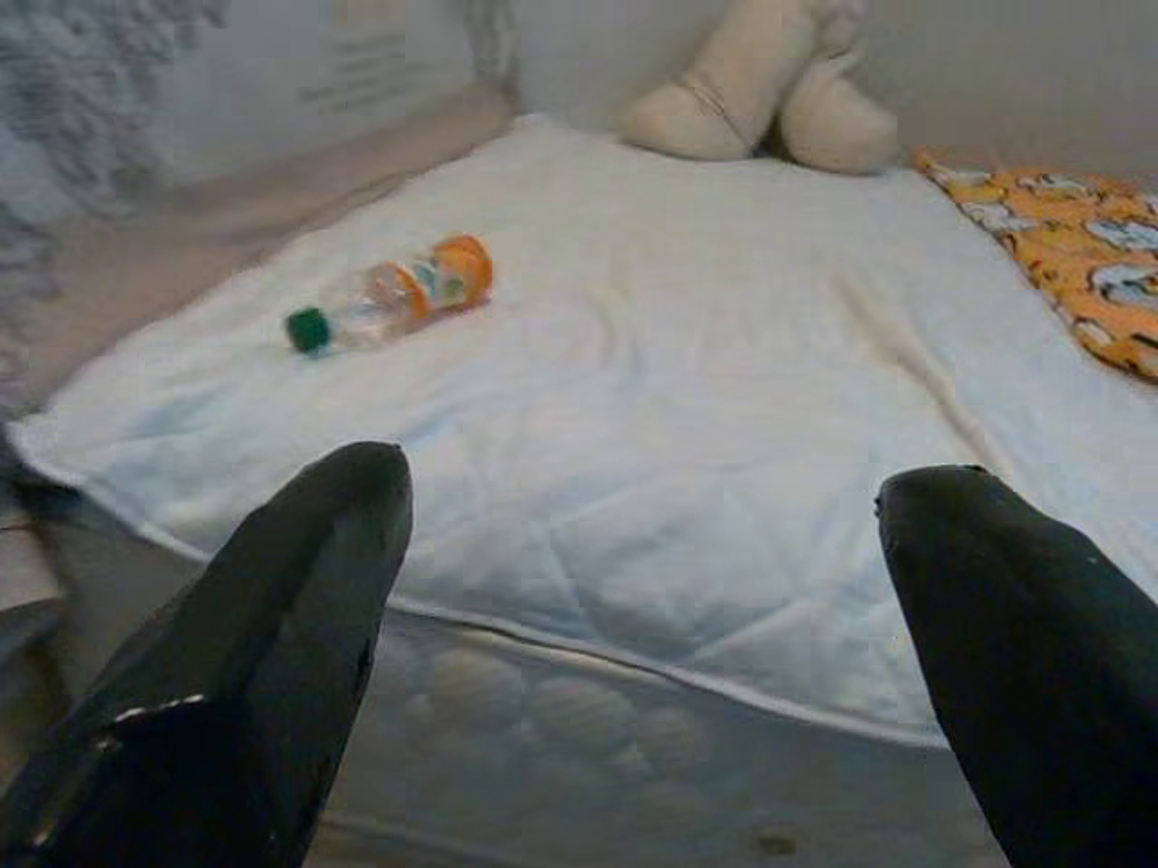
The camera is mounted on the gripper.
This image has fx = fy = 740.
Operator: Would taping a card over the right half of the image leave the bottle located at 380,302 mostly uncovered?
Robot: yes
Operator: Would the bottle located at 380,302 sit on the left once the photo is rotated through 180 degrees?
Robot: no
